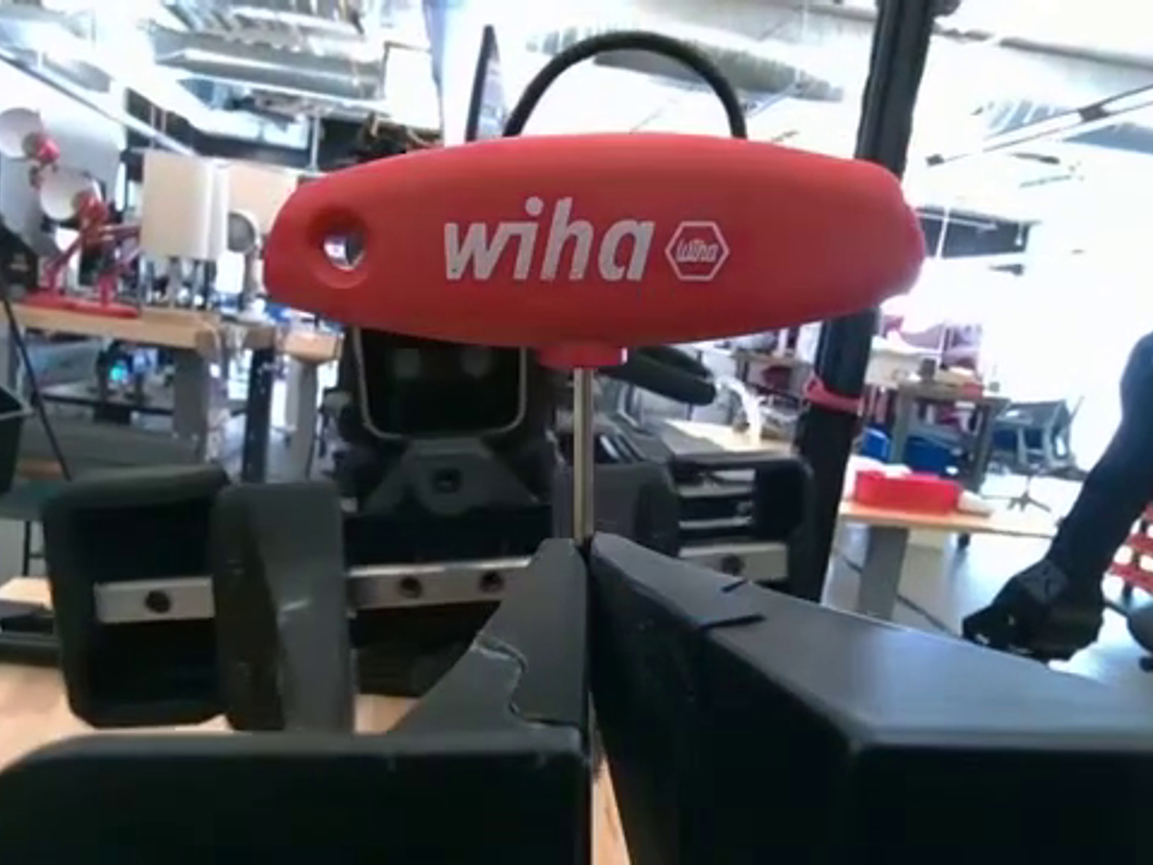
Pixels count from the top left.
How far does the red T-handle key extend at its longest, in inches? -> 3.2 in
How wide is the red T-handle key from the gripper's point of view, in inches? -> 1.0 in
